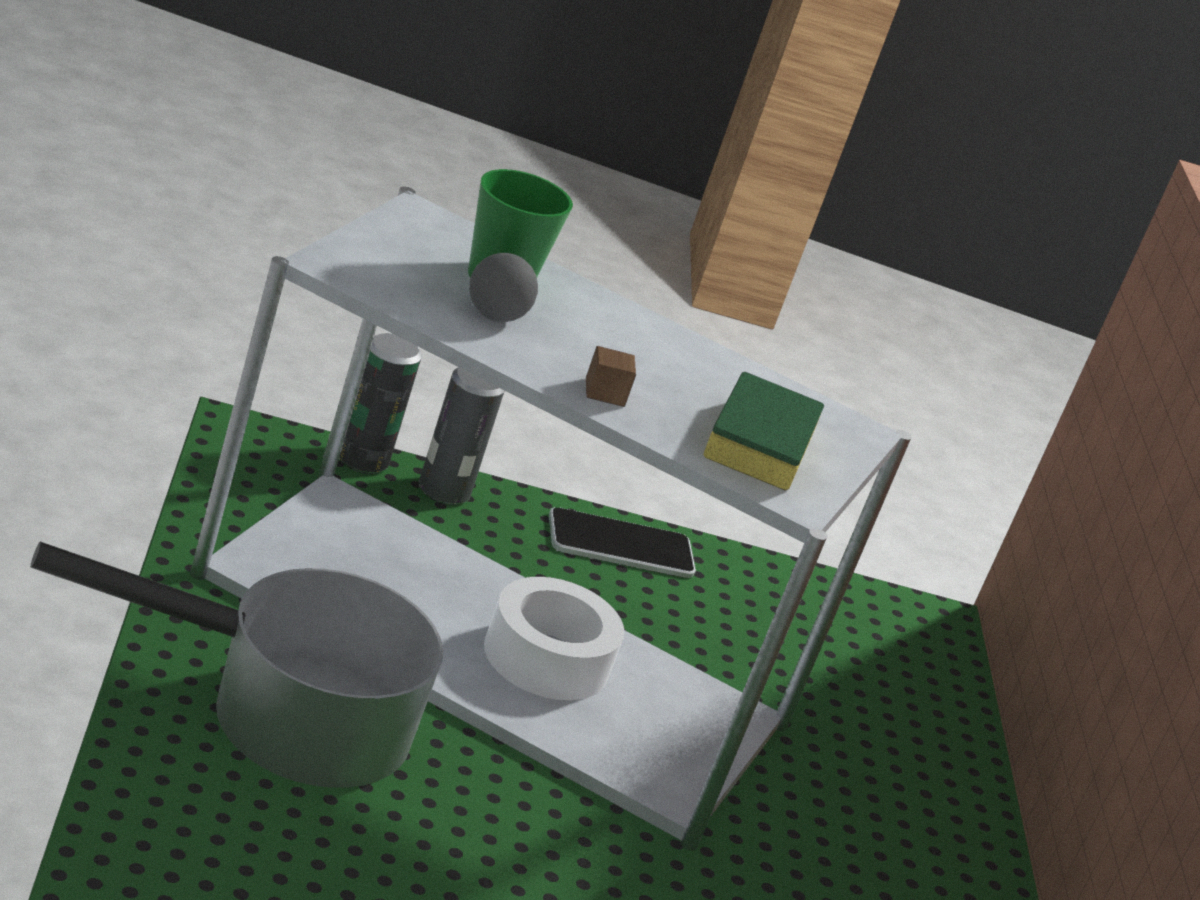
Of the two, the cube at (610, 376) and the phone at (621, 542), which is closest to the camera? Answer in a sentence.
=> I'd say the cube.
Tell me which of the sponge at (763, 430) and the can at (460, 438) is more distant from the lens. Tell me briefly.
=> The can, by depth.
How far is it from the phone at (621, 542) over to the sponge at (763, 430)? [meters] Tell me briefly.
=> 0.48 m
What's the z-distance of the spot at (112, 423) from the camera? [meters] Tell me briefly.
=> Somewhere near 3.67 m.
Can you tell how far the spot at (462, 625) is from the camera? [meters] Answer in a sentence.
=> It's roughly 2.13 m from the lens.
